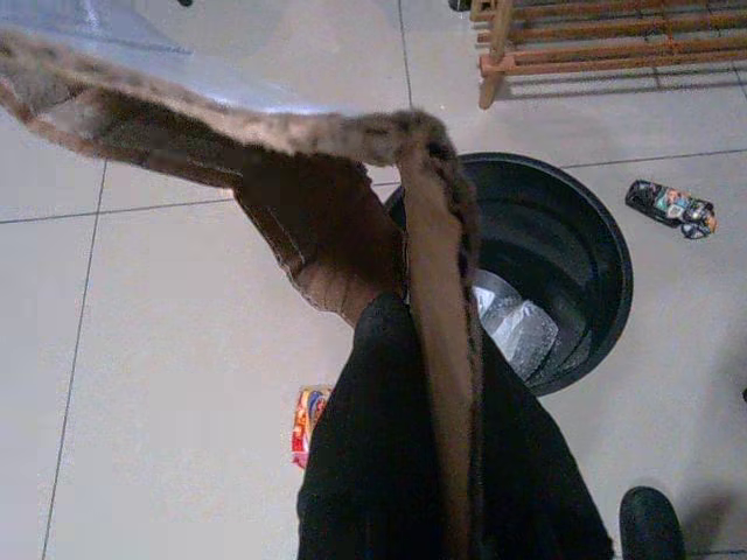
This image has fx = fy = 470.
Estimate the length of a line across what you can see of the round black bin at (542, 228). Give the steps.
Real size ≈ 21.9 cm
Edges: (514, 155), (596, 365)
Size in pixels = √((596 - 514)² + (365 - 155)²) = 225 px
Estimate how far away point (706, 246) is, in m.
0.677
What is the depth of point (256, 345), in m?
0.692
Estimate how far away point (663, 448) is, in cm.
60.4
